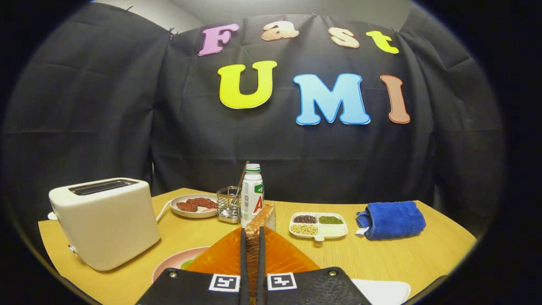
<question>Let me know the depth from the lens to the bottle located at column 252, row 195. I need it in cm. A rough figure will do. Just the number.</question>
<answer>40</answer>
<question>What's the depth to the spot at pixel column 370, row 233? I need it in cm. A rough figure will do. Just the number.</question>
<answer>32</answer>
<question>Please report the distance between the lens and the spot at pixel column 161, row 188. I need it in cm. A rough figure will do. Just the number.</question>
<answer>83</answer>
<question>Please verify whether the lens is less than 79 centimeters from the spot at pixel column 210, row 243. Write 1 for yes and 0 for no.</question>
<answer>1</answer>
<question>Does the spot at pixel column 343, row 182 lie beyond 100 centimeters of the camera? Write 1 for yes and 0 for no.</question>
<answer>0</answer>
